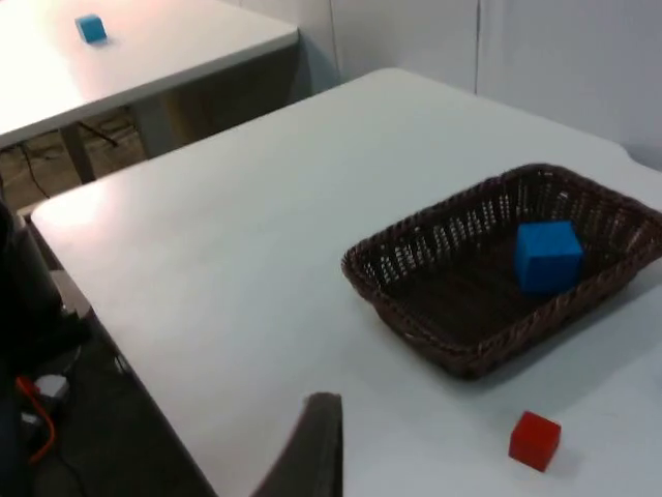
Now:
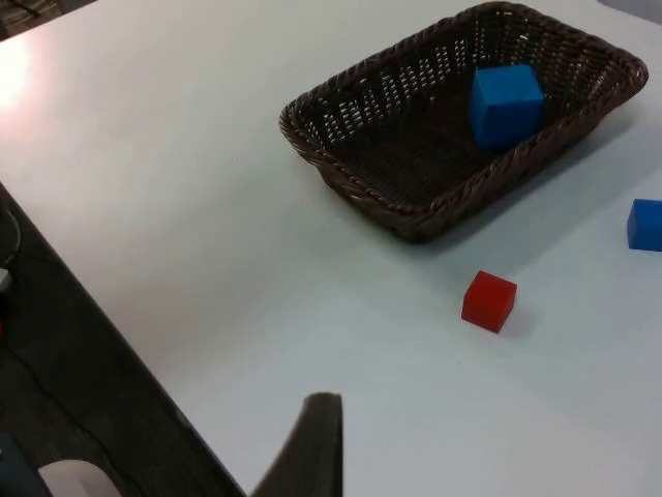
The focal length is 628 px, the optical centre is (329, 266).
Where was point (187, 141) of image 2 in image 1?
[257, 274]
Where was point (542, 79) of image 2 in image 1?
[581, 232]
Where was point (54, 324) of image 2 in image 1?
[104, 434]
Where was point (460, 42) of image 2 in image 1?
[505, 198]
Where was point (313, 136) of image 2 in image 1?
[371, 276]
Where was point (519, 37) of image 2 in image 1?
[559, 195]
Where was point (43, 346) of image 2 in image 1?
[92, 456]
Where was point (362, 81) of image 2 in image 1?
[416, 229]
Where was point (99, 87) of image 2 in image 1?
[182, 223]
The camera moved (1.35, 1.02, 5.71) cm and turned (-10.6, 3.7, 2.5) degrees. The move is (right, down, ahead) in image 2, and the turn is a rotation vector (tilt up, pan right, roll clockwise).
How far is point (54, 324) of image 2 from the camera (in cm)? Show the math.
Same point in image 1: (104, 434)
Lens distortion: small
With the camera's turn undone = (104, 434) rotated by (10.6, -3.7, -2.5) degrees = (70, 327)
Disparity in x = 70 - 54 = 16 px
Pixels from centre = 70 - 329 = -259 px
Depth = (focal length · move right - pixels from centre · move ahead) / disparity = (628 · 1.35 - (-259) · 5.71) / 16 = (847.8 - (-1478.89)) / 16 = 2326.69 / 16 = 145.4 cm
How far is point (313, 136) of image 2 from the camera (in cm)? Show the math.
Same point in image 1: (371, 276)
Lens distortion: small
With the camera's turn undone = (371, 276) rotated by (10.6, -3.7, -2.5) degrees = (328, 158)
Disparity in y = 158 - 136 = 22 px
Pixels from centre = 158 - 266 = -108 px
Depth = (focal length · move down - pixels from centre · move ahead) / disparity = (628 · 1.02 - (-108) · 5.71) / 22 = (640.56 - (-616.68)) / 22 = 1257.24 / 22 = 57.1 cm
